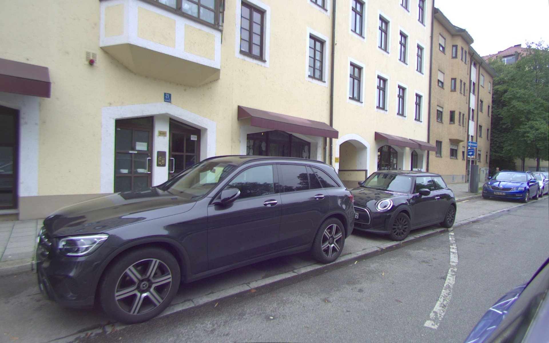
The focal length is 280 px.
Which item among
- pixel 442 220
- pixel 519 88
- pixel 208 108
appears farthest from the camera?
pixel 519 88

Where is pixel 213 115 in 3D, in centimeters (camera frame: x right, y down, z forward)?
(-184, -164, 917)

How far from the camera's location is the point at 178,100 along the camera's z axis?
8375 millimetres

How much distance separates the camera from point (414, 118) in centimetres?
1968

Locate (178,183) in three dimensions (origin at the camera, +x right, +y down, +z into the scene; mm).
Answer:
(-1461, 231, 4506)

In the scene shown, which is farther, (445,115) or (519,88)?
(519,88)

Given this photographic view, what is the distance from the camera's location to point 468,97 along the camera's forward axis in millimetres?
26307

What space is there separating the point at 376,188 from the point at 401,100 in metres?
14.0

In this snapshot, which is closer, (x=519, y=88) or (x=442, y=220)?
(x=442, y=220)

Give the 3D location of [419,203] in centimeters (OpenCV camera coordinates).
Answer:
(333, 76, 638)

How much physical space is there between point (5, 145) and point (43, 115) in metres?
0.99

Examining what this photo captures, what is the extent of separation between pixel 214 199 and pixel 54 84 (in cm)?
568

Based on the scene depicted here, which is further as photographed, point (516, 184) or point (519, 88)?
point (519, 88)

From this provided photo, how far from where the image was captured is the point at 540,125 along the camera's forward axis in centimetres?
2905

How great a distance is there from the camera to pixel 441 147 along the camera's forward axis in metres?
23.9

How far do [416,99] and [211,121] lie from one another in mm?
16381

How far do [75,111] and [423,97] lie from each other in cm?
2141

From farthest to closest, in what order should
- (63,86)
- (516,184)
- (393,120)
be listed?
(393,120) → (516,184) → (63,86)

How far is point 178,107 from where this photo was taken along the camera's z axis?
8.38 meters

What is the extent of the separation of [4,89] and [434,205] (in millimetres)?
9379

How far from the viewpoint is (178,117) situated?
8.50m

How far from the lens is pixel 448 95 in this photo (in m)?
24.1

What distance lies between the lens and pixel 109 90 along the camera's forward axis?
282 inches
